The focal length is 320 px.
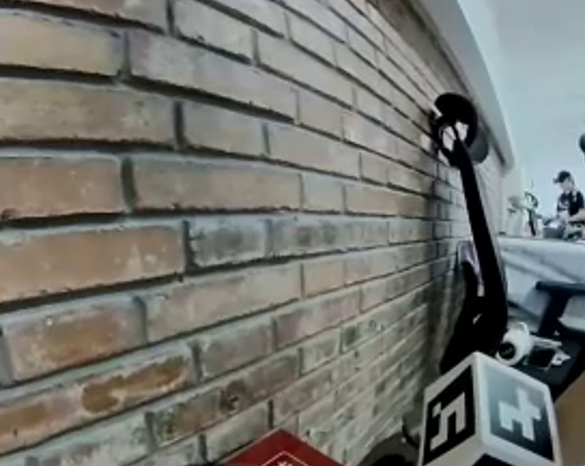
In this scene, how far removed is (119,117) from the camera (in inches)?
9.68

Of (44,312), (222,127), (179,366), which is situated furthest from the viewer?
(222,127)

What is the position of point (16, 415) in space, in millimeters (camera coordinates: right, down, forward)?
(-201, 131, 155)

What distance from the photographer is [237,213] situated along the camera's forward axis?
1.154 ft

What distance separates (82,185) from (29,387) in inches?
6.52

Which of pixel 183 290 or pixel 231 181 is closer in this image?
pixel 183 290

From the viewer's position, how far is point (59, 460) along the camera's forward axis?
0.175 metres

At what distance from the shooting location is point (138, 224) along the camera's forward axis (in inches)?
10.09

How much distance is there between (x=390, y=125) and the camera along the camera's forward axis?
706 millimetres

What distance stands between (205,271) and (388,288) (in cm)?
48.6

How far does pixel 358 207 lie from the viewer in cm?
57.7

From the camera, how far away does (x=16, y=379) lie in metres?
0.161

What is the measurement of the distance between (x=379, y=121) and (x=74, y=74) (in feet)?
1.841

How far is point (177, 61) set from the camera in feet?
0.970

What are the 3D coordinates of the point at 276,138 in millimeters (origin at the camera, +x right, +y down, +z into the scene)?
(-17, -115, 407)

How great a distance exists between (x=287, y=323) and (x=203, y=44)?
34.2cm

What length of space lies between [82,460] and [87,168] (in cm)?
25.4

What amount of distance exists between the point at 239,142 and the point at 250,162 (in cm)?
2.5

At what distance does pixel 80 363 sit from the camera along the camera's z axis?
0.669 feet

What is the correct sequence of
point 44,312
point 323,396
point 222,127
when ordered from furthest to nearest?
point 323,396 → point 222,127 → point 44,312

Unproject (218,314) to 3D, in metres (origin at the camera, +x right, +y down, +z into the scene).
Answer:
(-0.076, 0.085, 0.326)

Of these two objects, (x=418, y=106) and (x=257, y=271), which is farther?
(x=418, y=106)

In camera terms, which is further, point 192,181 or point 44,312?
point 192,181
